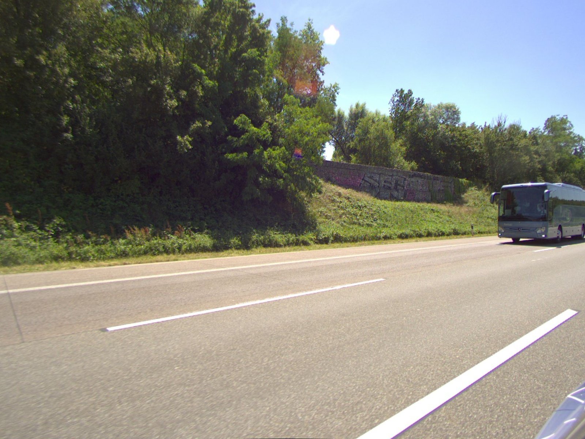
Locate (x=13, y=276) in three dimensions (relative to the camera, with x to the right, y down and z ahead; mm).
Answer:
(-6851, 1336, 8844)

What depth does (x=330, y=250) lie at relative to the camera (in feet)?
51.7

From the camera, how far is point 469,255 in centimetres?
1357

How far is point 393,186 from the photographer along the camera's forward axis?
3593 cm

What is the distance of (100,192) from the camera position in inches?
620

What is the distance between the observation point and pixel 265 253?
46.2ft

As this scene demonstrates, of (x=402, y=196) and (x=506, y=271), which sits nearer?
(x=506, y=271)

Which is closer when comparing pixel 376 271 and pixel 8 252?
pixel 376 271

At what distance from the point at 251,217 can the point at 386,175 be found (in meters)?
19.4

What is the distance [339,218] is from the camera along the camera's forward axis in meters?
24.1

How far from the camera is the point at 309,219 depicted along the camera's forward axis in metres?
22.2

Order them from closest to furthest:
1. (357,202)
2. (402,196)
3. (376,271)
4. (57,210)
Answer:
1. (376,271)
2. (57,210)
3. (357,202)
4. (402,196)

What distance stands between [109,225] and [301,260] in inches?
320

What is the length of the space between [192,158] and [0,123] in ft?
25.5

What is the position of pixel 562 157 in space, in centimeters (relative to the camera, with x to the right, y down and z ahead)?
(5292, -1177, 7177)

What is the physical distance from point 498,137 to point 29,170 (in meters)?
56.2

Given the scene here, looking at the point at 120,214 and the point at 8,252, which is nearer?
the point at 8,252

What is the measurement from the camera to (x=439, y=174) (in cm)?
4215

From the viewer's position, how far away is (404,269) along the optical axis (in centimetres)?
1005

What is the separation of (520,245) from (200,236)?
1562 centimetres

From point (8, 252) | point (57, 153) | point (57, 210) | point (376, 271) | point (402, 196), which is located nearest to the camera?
point (376, 271)

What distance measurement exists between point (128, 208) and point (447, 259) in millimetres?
13028

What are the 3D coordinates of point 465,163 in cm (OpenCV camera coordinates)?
(2534, -792, 5357)
